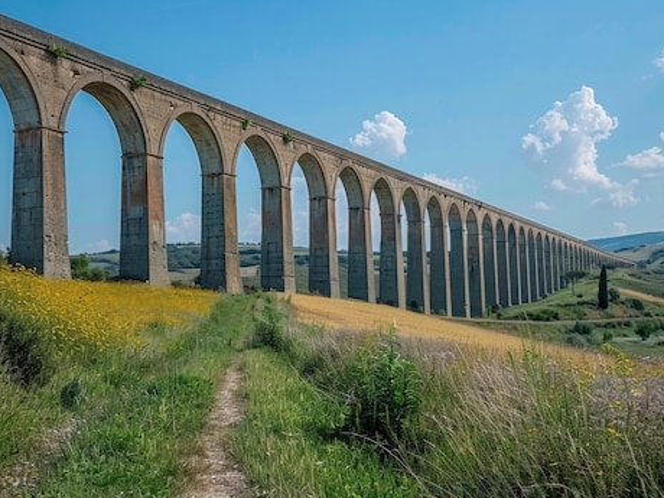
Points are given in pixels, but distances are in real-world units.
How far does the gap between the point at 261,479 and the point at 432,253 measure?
44.6m

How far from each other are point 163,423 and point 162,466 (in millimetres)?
1099

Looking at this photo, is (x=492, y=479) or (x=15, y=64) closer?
(x=492, y=479)

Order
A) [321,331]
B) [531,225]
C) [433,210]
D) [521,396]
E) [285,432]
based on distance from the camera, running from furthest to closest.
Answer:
[531,225] → [433,210] → [321,331] → [285,432] → [521,396]

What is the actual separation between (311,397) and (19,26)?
668 inches

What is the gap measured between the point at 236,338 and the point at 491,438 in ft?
31.3

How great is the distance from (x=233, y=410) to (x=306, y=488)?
9.33 ft

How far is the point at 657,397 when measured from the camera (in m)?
3.39

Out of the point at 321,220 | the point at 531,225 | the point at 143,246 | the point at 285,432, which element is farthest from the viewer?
the point at 531,225

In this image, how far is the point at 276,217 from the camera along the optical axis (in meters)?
30.5

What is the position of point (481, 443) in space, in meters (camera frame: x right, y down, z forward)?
(0.96, 1.25, 3.86)

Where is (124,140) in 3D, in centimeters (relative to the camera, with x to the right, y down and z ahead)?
(-795, -417, 2374)

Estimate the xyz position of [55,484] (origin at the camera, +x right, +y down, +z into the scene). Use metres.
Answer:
(-1.66, 1.42, 3.73)

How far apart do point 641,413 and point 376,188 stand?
37675mm

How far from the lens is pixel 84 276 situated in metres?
22.4

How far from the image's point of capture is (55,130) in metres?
19.6

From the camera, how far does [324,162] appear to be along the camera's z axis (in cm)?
3408

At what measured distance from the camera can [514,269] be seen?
65.1m

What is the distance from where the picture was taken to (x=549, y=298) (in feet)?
233

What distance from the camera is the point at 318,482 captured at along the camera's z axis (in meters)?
4.01

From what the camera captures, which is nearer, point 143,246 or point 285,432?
point 285,432

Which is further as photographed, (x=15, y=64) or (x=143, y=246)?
(x=143, y=246)

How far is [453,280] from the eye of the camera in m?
50.3
